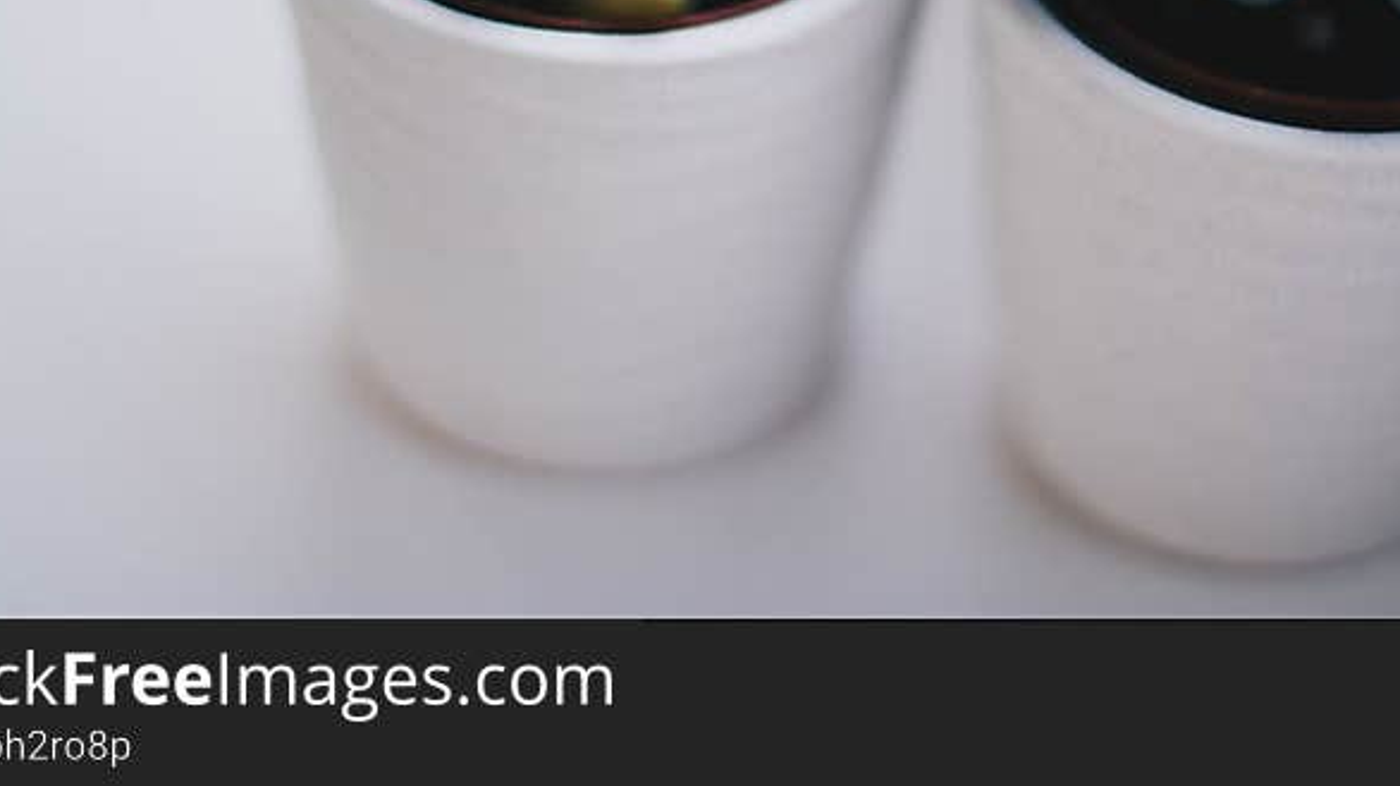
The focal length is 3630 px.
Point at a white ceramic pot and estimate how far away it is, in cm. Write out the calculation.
Position in the image: (600, 182)
Edge pixels: (350, 297), (909, 25)
Span in the image = sqrt((909 - 350)**2 + (297 - 25)**2) = 622 px
Physical span ~ 6.7 cm
Distance from the camera = focal length * physical span / span in the image = 3630 * 6.7 / 622 = 39.1 cm
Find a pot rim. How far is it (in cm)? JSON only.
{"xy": [653, 44], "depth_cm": 37.3}
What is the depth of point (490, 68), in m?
0.373
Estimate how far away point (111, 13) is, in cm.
46.4
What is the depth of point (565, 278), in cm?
39.5
